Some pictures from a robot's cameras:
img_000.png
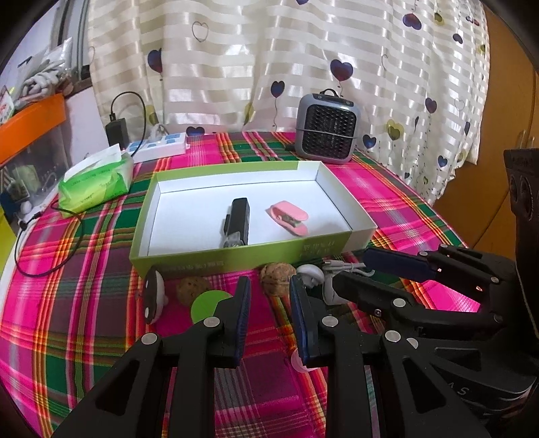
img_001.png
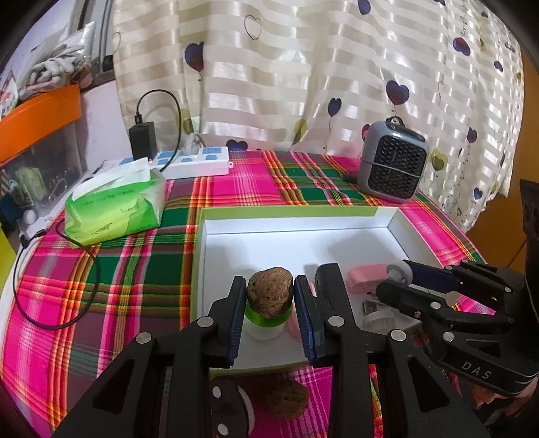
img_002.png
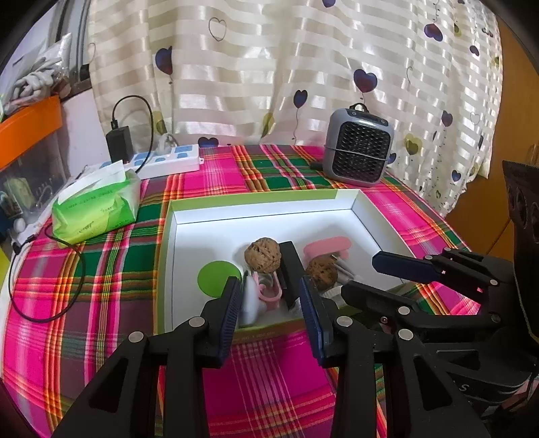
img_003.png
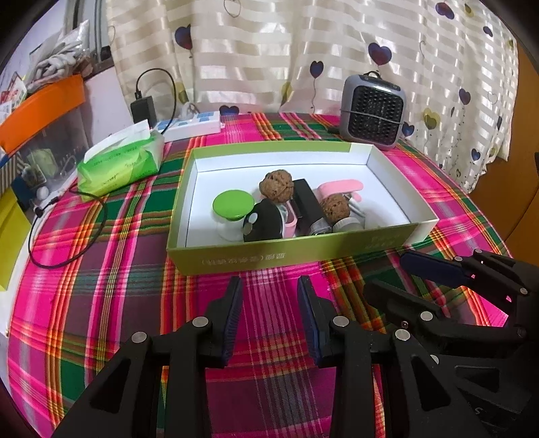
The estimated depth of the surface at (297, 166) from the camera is 25.8 cm.
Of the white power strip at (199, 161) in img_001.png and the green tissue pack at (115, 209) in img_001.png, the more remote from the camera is the white power strip.
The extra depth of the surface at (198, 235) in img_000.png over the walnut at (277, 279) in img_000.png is 5.6 cm.
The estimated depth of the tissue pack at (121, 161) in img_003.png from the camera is 21.9 cm.
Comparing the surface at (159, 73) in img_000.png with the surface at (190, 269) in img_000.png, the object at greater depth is the surface at (159, 73) in img_000.png.
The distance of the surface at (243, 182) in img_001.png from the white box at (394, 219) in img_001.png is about 22.8 cm.
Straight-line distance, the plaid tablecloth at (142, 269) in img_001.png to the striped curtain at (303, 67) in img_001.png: 43.2 cm.
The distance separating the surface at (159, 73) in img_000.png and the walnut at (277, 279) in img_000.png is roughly 48.4 cm.
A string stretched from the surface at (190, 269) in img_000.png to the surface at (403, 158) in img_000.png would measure 77.5 cm.
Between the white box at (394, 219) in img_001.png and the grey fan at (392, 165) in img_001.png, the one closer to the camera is the white box.
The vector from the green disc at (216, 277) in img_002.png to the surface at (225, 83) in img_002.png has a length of 37.1 cm.
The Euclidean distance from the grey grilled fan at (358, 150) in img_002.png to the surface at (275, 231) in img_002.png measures 20.7 cm.
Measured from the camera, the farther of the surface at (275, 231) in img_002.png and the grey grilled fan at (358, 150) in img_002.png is the grey grilled fan at (358, 150) in img_002.png.
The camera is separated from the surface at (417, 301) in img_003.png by 8.3 cm.
